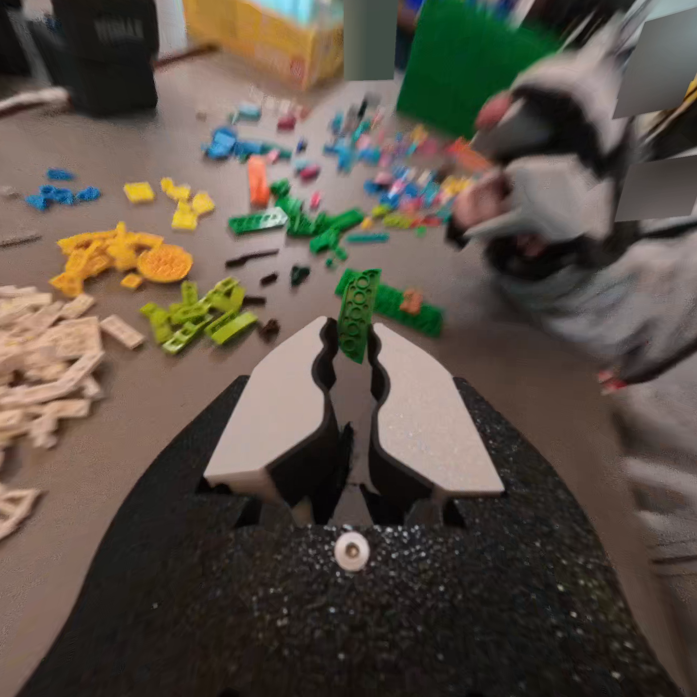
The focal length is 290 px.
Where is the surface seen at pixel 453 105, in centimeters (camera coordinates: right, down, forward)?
(16.8, -38.9, 46.8)

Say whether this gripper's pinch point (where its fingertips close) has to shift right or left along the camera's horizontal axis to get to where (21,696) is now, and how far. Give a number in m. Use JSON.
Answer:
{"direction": "left", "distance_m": 0.044}

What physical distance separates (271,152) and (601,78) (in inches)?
11.25

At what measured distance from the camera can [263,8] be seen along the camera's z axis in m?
0.379

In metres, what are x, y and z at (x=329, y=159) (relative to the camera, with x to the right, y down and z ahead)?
(-0.024, -0.230, 0.356)

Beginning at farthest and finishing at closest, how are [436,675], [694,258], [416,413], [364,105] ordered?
[364,105], [694,258], [416,413], [436,675]

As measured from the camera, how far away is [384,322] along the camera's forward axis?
247 mm

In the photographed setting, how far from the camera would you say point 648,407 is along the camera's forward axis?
0.788ft

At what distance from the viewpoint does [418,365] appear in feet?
0.327

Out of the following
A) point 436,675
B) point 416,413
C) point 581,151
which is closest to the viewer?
point 436,675

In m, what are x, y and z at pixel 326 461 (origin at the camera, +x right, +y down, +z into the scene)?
(-0.005, 0.028, 0.073)

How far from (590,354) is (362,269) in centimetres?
25.3

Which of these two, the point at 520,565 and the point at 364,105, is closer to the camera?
the point at 520,565

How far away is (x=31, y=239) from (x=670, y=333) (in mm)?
487

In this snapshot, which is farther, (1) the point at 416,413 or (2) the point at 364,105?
(2) the point at 364,105

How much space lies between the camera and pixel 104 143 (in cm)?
25.8

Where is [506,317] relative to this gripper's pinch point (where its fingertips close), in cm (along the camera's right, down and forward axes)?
(16.2, -2.2, 15.6)

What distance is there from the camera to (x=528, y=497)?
6.2cm

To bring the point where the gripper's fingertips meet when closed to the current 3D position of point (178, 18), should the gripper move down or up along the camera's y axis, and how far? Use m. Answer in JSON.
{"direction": "up", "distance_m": 0.483}

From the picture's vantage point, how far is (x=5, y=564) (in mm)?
115

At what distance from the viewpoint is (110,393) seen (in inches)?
6.22

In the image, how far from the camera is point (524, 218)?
137mm

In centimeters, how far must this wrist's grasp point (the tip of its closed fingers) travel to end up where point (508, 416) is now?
16.8

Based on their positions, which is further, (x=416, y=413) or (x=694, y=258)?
(x=694, y=258)

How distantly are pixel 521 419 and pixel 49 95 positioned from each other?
480mm

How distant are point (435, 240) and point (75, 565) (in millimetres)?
369

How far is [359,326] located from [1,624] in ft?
0.576
